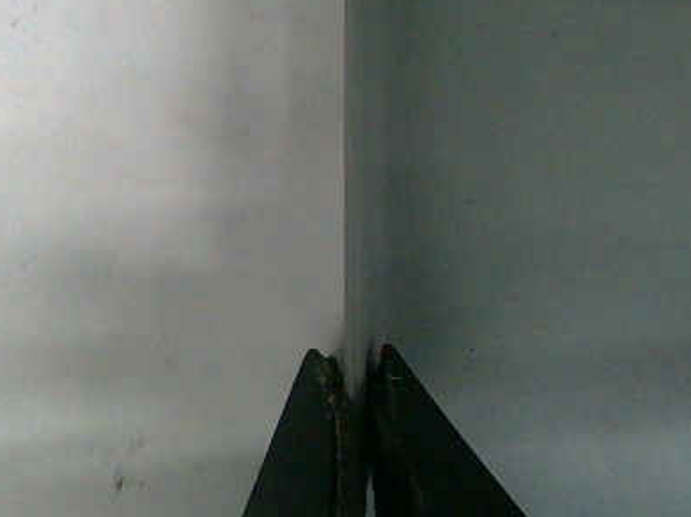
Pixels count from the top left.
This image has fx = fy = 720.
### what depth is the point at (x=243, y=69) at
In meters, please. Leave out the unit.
0.104

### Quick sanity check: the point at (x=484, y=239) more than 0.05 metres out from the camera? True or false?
true

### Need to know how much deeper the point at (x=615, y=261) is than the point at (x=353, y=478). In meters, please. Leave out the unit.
0.035

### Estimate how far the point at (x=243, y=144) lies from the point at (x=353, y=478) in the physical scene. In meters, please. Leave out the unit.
0.049

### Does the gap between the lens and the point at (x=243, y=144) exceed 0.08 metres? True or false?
true

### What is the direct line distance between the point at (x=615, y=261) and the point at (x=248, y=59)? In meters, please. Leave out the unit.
0.066

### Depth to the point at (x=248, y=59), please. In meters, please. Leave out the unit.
0.104

